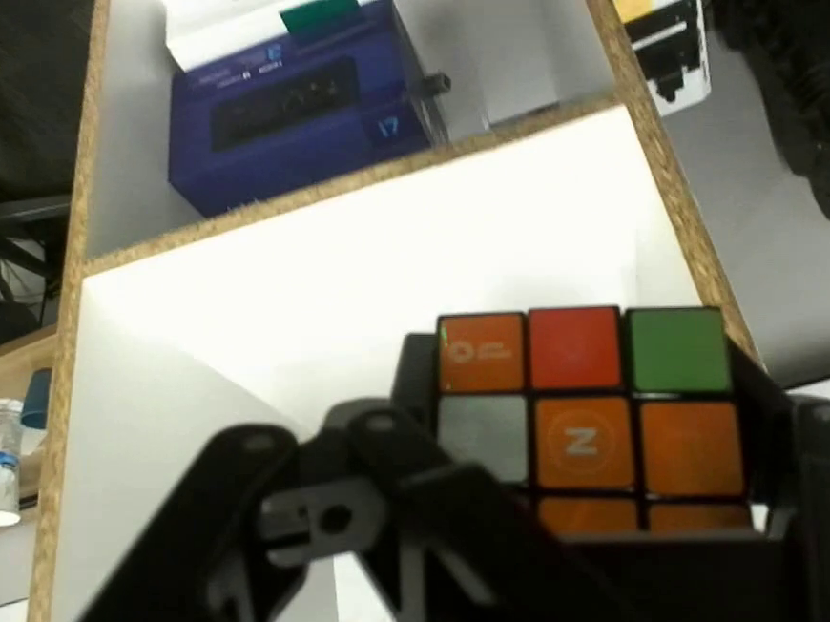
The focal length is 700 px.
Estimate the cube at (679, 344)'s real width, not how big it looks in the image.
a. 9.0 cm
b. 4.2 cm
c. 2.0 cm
c
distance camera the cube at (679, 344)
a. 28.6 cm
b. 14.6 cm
b
